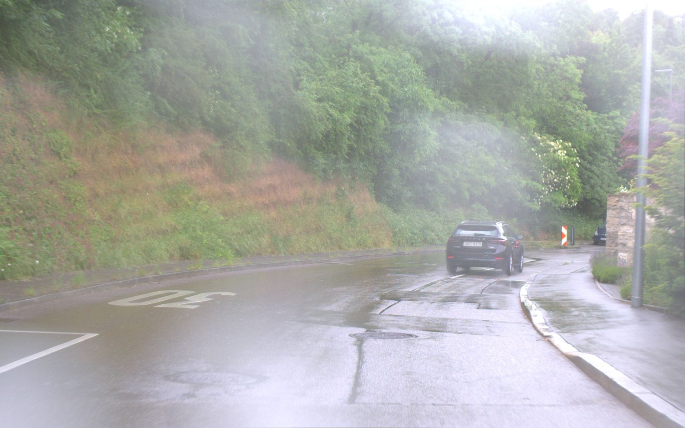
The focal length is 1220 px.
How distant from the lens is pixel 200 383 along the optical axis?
10.1 meters

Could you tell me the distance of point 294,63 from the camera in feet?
144

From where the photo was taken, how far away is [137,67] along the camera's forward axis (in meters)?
33.2

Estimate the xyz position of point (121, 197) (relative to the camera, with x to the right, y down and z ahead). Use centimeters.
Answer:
(-506, -28, 2823)

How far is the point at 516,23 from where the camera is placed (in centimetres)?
6640

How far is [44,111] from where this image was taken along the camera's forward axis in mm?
26188

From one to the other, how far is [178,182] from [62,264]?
35.3 ft

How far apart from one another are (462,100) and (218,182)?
3226 centimetres

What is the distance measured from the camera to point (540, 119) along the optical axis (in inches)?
2616

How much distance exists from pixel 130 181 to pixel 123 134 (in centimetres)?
163

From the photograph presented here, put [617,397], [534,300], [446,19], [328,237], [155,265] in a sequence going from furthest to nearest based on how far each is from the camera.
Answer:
[446,19] > [328,237] > [155,265] > [534,300] > [617,397]

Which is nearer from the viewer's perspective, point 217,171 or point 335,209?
point 217,171

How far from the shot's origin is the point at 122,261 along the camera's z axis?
2571 centimetres

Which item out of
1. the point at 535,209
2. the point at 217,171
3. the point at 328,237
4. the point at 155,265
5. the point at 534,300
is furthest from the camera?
the point at 535,209

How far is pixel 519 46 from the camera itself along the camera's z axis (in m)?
70.3

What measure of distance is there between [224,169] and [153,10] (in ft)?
17.0

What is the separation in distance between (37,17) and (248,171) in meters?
12.1

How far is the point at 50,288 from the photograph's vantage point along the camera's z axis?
1793 cm

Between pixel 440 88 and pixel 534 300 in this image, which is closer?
pixel 534 300

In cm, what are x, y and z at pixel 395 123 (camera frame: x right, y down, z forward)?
(236, -368, 5236)

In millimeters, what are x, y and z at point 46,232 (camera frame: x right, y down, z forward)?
(-5442, 425, 22643)

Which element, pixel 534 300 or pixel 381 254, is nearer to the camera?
pixel 534 300

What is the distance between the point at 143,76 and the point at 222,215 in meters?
4.38
